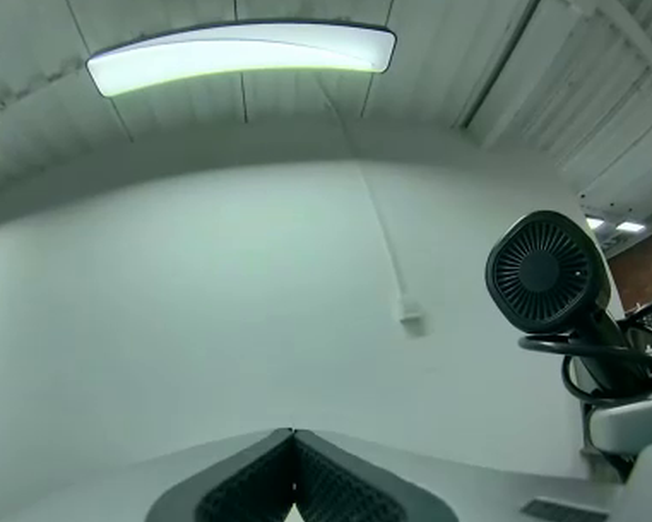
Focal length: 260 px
[request] What's the camera's distance to the spot at pixel (x=170, y=401)? Answer in a sentence.
[reply] The spot at pixel (x=170, y=401) lies at roughly 0.742 m from the camera.
[request] In this picture, how far from the camera is the spot at pixel (x=255, y=257)? Answer in a sentence.
[reply] In this image, the depth of the spot at pixel (x=255, y=257) is roughly 1.069 m.
[request] Estimate the depth separation of the spot at pixel (x=420, y=173) relative to the spot at pixel (x=411, y=295). Answer in a sentence.
[reply] The depth of the spot at pixel (x=420, y=173) exceeds that of the spot at pixel (x=411, y=295) by 0.390 m.
[request] I'm checking: the spot at pixel (x=491, y=397) further than 0.4 m from the camera?
[reply] yep
[request] camera to the spot at pixel (x=84, y=322) distance pls
Answer in a sentence.
[reply] From where the picture was taken, the spot at pixel (x=84, y=322) is about 0.802 m away.
[request] Tell me the distance from the viewpoint to the spot at pixel (x=456, y=312). Answer in a sentence.
[reply] The distance between the lens and the spot at pixel (x=456, y=312) is 1.114 m.
